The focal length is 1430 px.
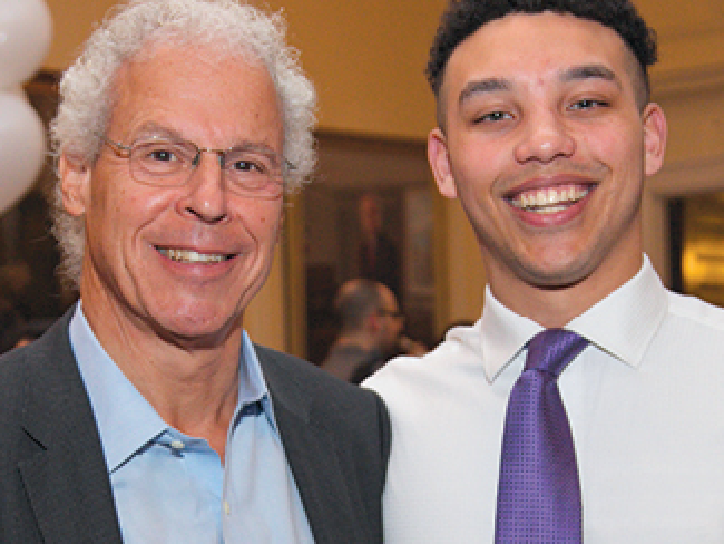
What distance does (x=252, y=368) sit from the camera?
5.67 feet

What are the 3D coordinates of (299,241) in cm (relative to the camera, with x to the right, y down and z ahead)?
(-34, -16, 784)

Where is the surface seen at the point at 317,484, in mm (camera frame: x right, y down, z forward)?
(-53, 255, 1700)

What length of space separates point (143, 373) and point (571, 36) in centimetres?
65

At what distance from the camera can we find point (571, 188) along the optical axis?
1.70 m

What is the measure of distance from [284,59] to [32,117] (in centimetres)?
323

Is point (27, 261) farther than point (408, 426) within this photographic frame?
Yes

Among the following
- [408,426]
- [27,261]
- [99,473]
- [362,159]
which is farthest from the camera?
[362,159]

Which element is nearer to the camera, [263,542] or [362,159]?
[263,542]

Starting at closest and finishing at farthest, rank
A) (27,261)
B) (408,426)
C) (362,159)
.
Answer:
1. (408,426)
2. (27,261)
3. (362,159)

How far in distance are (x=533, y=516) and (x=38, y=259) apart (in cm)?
526

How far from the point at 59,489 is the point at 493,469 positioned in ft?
1.70

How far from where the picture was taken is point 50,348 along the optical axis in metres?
1.61

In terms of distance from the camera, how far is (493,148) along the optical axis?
1.72 metres

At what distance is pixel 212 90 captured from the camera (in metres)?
1.62

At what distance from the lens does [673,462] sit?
163 centimetres

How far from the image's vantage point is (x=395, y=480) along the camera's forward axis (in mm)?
1775

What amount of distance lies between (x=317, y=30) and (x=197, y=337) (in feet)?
21.6

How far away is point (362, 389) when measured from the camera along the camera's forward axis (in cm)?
190

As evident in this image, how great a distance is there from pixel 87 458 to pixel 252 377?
28 cm

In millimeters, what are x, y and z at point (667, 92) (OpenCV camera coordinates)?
(1763, -1036, 8308)

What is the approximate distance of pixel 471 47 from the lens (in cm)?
177

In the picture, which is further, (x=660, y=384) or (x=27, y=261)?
(x=27, y=261)
